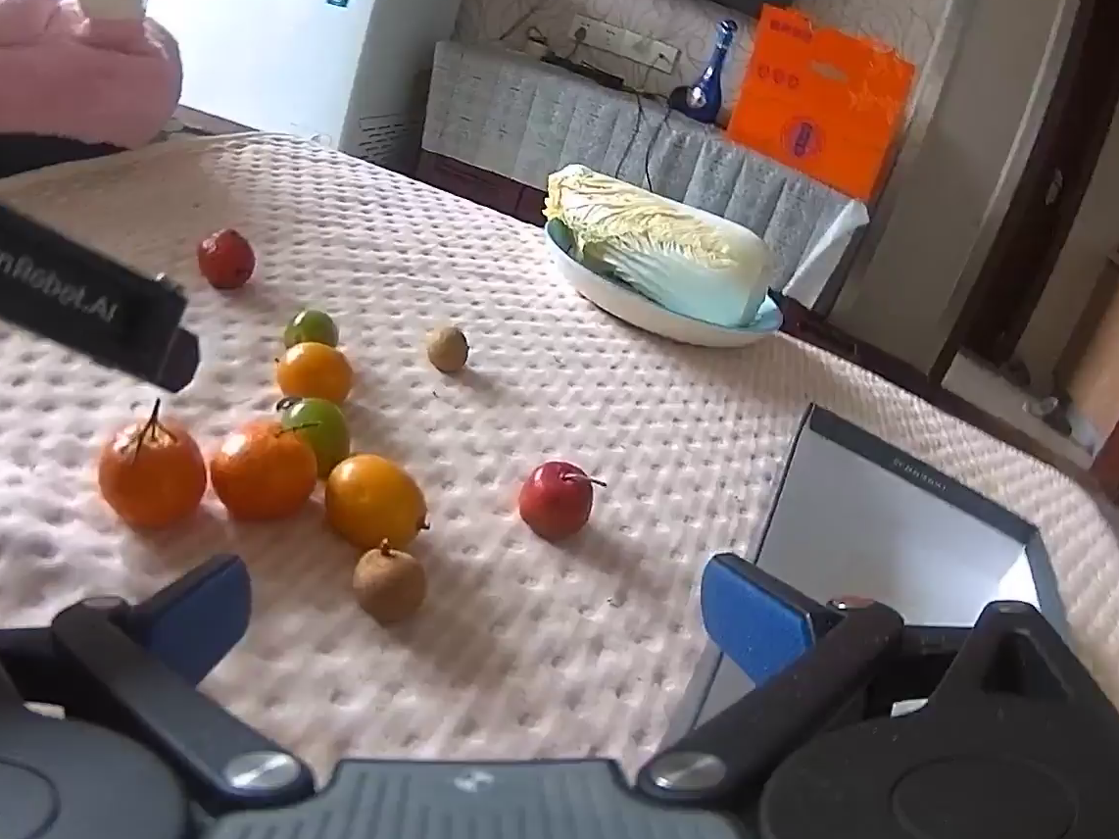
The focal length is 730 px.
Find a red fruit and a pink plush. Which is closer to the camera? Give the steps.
Red fruit: at (555, 495), depth ≈ 28.2 cm
Pink plush: at (75, 62), depth ≈ 44.8 cm
Depths: 28.2 < 44.8
Closer to the camera: red fruit
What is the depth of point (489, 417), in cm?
36.1
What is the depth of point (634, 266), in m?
0.540
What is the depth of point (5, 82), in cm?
41.4
